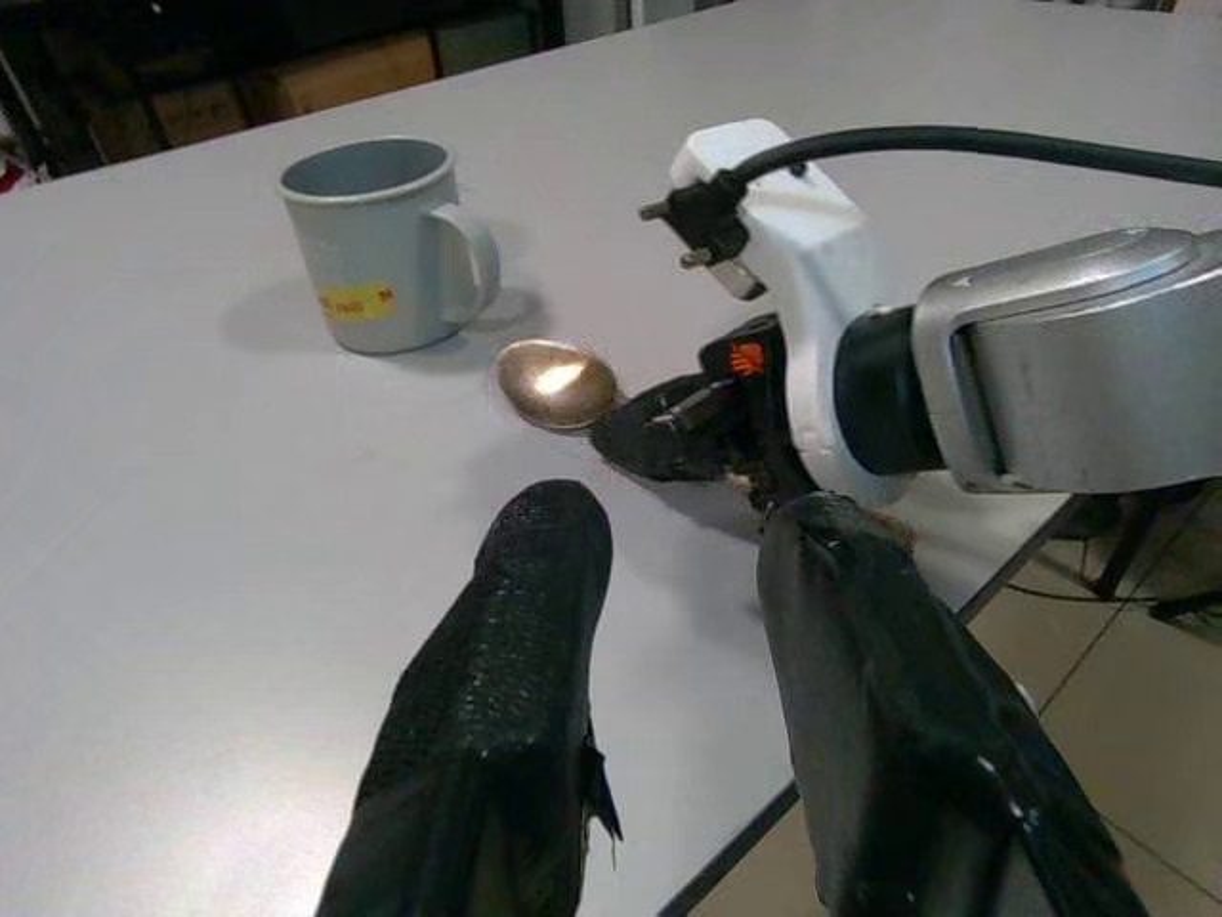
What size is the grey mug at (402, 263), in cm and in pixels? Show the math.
Physical size ~ 10.8 cm
Endpoints: (360, 141), (431, 345)
Apparent size = sqrt((431 - 360)**2 + (345 - 141)**2) = 216 px
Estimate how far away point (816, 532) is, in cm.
8.3
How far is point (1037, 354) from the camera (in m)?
0.17
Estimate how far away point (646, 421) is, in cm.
27.7
